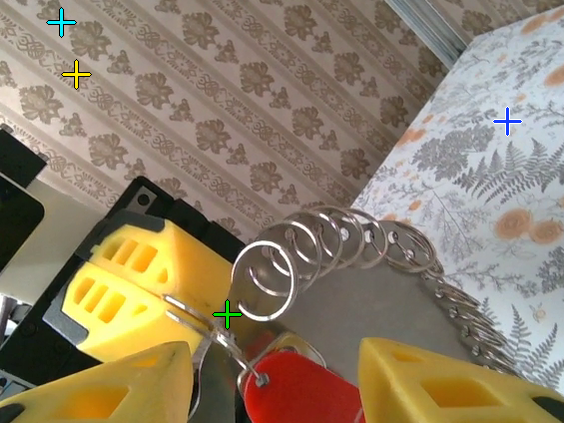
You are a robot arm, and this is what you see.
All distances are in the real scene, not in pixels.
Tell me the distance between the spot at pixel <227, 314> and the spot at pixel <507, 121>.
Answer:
56.7 cm
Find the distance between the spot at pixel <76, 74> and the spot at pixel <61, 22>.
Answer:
8.8 cm
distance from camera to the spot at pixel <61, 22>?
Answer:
65.4 cm
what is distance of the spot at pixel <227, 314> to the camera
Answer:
11.5 cm
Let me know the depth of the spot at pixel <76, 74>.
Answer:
67.3 cm
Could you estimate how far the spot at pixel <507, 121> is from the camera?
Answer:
54.8 cm
